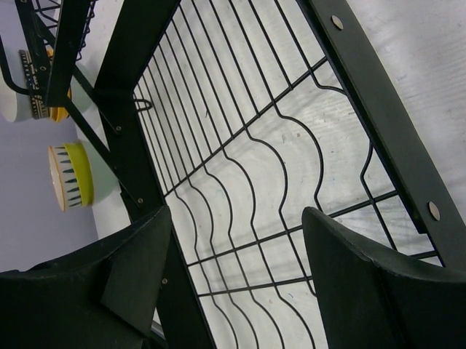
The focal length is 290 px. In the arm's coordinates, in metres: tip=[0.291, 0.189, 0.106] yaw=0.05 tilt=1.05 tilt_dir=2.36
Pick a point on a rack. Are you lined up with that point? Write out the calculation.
Rack: at (246, 112)
Spot straight below the gripper: (336, 188)
Gap right in the image ~ -0.091 m
Gap up in the image ~ 0.058 m
Image right, in the arm's axes = (cos(yaw), sin(yaw)) = (cos(0.05), sin(0.05)) = (0.999, 0.050)
Image up, in the arm's axes = (-sin(yaw), cos(yaw)) = (-0.050, 0.999)
Move = gap right * image right + gap up * image up = -0.091 * (0.999, 0.050) + 0.058 * (-0.050, 0.999) = (-0.094, 0.053) m
Target = tip + move = (0.291, 0.189) + (-0.094, 0.053) = (0.197, 0.242) m
Distance to move = sqrt((-0.094)**2 + 0.053**2) = 0.108 m
Lined up (within 0.02 m)? 0.108 >= 0.02, so no
